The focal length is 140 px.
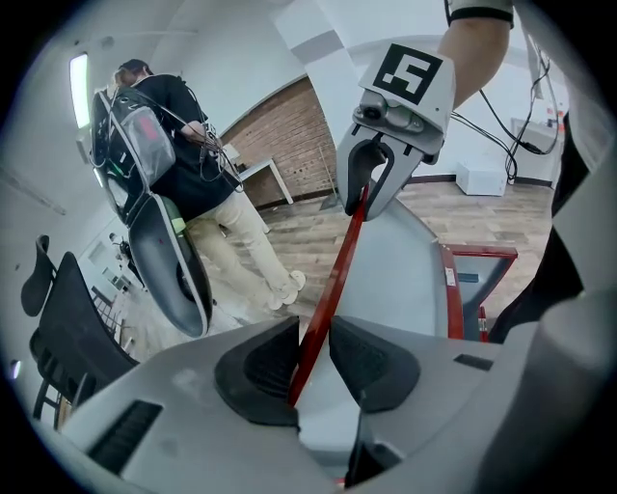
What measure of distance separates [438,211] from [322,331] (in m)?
1.409

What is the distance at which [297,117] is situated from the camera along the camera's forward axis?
4.386ft

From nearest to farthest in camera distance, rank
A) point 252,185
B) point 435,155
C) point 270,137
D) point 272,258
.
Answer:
point 435,155 → point 272,258 → point 270,137 → point 252,185

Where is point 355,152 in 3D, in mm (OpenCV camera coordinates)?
(54, -116, 161)

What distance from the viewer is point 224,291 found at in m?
1.256

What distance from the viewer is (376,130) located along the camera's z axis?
13.6 cm

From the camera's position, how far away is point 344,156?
167 mm

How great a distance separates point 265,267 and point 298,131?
1624 millimetres

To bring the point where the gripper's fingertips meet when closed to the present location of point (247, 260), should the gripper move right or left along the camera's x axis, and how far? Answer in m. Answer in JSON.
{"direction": "left", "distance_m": 0.708}

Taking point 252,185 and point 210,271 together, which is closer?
point 210,271

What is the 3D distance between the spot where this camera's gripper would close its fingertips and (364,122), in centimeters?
21.1

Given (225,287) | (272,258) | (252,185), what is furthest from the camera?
(252,185)

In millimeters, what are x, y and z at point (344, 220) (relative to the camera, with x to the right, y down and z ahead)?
(311, -247, 1371)

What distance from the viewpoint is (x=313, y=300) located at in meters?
0.873

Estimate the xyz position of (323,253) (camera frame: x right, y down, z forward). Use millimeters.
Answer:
(89, 56, 1150)

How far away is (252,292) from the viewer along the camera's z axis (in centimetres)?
80.3

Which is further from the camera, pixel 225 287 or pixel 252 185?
pixel 252 185

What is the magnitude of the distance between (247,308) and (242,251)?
0.862m

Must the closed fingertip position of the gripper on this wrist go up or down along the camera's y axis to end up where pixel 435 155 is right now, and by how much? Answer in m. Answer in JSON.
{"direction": "up", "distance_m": 0.155}

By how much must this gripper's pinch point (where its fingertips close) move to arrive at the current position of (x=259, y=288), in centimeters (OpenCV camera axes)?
(-32.3, 19.9, 72.4)

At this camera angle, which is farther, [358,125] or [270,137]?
[270,137]

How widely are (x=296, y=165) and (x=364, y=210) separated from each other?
1939mm

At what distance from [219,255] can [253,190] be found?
2.016 meters

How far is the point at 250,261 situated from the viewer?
1452 millimetres

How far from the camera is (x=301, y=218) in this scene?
172.8 centimetres

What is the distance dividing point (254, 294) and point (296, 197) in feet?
5.577

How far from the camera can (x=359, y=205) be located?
0.189m
